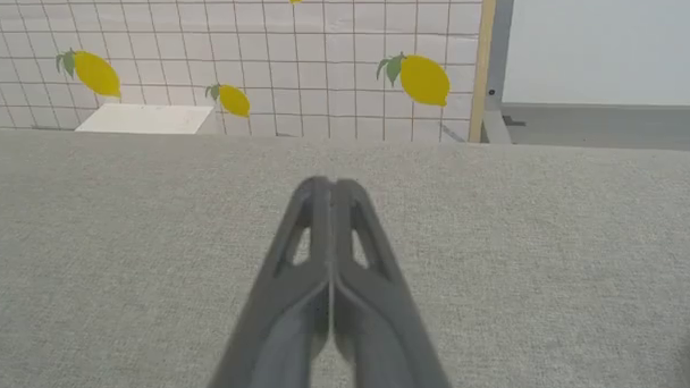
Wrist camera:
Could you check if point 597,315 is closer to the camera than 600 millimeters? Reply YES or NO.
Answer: YES
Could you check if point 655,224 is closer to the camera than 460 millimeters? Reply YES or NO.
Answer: YES
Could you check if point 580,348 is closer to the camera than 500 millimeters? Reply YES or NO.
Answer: YES
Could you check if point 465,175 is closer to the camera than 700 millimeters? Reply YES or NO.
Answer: YES
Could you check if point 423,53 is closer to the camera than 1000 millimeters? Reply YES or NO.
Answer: YES
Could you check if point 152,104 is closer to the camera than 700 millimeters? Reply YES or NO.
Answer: NO
